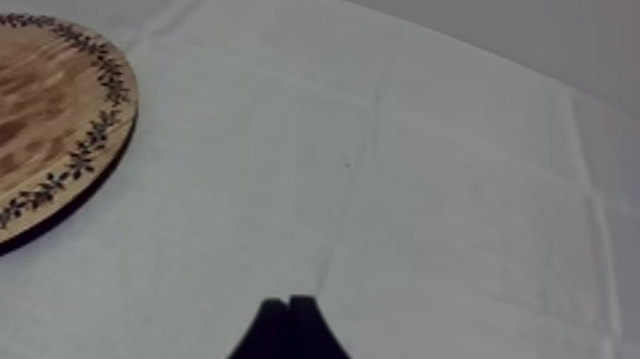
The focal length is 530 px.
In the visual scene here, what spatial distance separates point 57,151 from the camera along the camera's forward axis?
13.02 inches

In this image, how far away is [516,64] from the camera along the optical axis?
0.604 metres

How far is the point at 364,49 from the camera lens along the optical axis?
0.535 meters

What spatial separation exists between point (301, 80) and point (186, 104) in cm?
11.1

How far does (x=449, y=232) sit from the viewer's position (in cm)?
37.7

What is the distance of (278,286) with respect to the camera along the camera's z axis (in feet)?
1.011

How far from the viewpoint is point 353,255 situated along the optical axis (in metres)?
0.341

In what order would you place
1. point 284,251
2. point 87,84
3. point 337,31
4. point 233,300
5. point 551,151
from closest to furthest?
point 233,300 < point 284,251 < point 87,84 < point 551,151 < point 337,31

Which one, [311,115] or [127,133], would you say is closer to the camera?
[127,133]

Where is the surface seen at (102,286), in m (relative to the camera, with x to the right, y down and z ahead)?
(-0.124, 0.060, 0.277)

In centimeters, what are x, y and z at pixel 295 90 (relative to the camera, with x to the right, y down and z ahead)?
(-2.1, -7.8, 45.7)

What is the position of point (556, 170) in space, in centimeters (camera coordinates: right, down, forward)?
(22.6, -1.0, 46.7)

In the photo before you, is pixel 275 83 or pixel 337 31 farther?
pixel 337 31

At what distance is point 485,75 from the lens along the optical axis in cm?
56.2

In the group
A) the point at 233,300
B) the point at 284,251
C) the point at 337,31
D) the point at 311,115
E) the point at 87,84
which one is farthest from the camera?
the point at 337,31

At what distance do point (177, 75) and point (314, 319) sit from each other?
37.5cm

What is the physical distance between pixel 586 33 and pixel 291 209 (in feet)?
1.506

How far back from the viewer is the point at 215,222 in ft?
1.087

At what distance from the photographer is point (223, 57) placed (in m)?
0.468

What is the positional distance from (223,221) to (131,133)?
0.328 ft

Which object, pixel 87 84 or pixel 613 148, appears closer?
pixel 87 84

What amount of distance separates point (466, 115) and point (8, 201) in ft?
1.312

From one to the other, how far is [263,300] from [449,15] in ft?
1.455
